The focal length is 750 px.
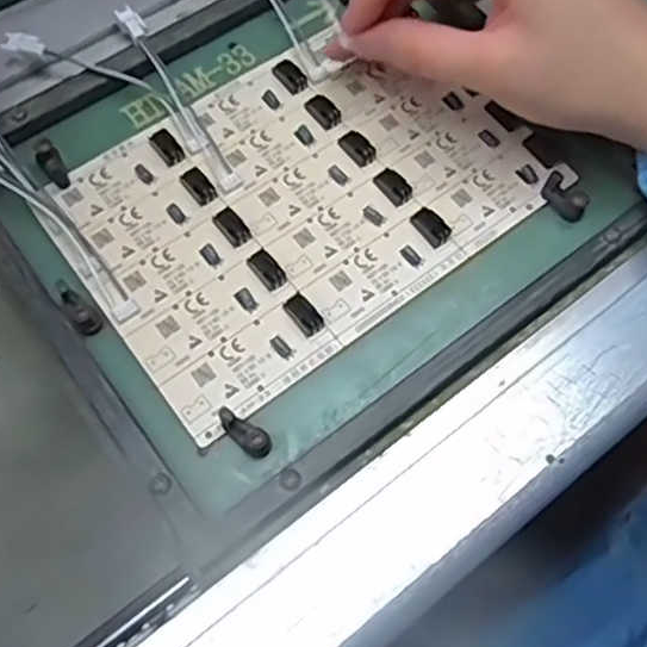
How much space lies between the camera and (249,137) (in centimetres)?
32.3

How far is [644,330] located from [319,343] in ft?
0.408

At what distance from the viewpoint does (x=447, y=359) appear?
0.918 ft

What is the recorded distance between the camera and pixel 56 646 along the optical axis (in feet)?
1.132

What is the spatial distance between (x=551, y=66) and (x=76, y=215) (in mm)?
193

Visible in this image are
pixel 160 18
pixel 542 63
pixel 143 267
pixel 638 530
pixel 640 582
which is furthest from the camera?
pixel 638 530

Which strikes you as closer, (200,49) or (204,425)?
(204,425)

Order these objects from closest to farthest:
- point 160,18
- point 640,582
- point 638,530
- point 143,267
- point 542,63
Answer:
point 542,63, point 143,267, point 160,18, point 640,582, point 638,530

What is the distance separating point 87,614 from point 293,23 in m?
0.290

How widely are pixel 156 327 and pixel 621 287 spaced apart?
0.602 feet

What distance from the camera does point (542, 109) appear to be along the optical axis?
28.1cm

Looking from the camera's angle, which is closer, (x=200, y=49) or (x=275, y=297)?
(x=275, y=297)

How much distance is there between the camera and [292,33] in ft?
1.112

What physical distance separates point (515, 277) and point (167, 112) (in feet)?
0.537

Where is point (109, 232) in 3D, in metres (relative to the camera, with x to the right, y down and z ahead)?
(-0.086, -0.037, 0.303)

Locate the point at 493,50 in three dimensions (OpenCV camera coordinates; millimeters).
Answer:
(62, -100, 271)

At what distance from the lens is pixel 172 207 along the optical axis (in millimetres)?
307

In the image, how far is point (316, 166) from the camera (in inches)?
12.54

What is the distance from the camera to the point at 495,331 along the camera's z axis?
11.18 inches

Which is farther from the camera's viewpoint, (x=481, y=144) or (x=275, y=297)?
(x=481, y=144)

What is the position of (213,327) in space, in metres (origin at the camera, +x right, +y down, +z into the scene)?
(-0.042, 0.001, 0.290)

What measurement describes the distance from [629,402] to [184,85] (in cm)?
22.7

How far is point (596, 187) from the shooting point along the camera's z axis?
0.317 metres
